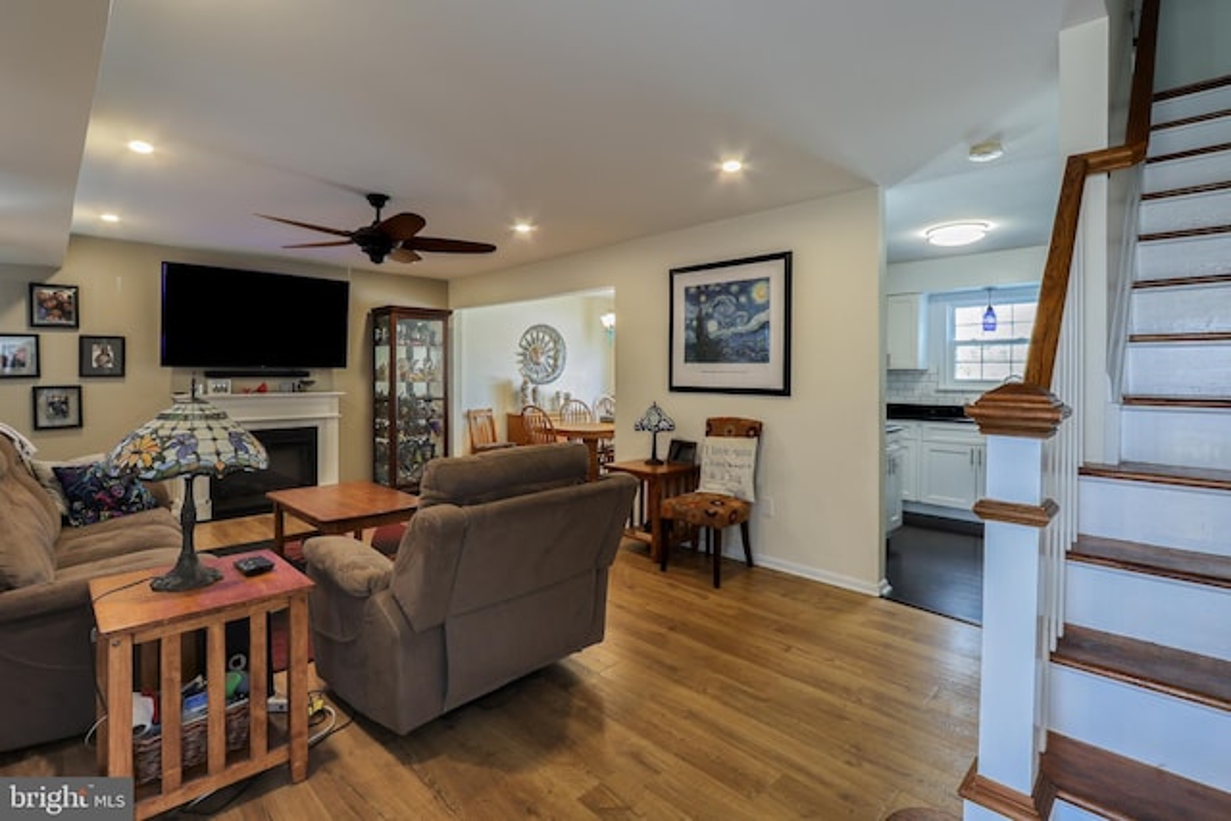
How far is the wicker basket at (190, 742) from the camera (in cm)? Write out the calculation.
Edge pixels: (134, 761), (249, 724)
Real size parallel to the image plane: about 37.0 cm
Size in pixels = sqrt((249 - 134)^2 + (761 - 724)^2) = 121 px
Focal length: about 590 px
Depth = focal length * real size / size in pixels = 590 * 37.0 / 121 = 180.4 cm
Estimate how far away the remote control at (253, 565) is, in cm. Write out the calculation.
Edge pixels: (236, 568), (273, 562)
Real size parallel to the image plane: about 13.3 cm
Size in pixels = sqrt((273 - 236)^2 + (568 - 562)^2) = 37 px
Depth = focal length * real size / size in pixels = 590 * 13.3 / 37 = 212.1 cm
